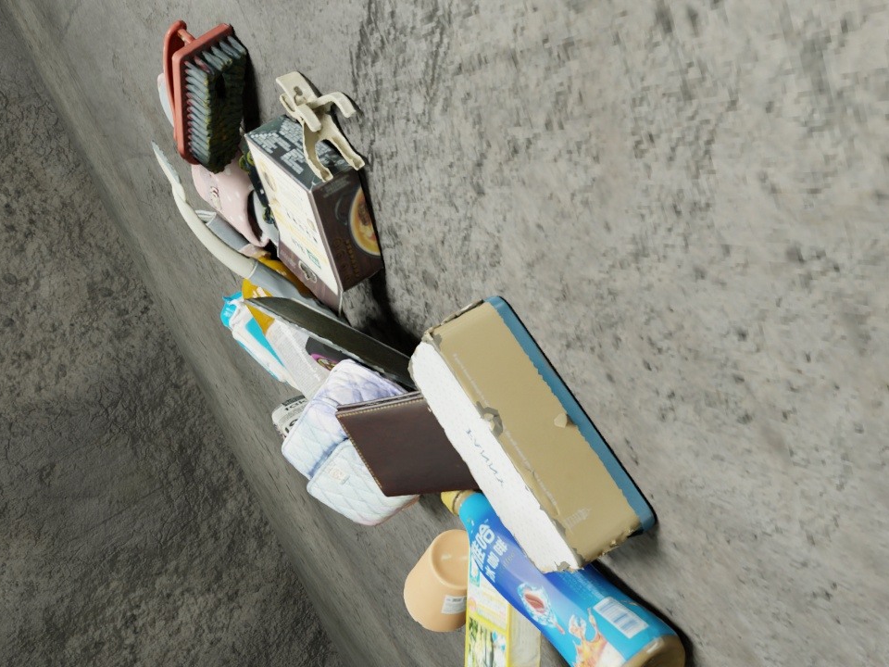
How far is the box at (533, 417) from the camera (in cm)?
53.2
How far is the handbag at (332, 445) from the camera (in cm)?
79.6
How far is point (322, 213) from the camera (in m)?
0.66
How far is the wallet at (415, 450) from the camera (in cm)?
65.5
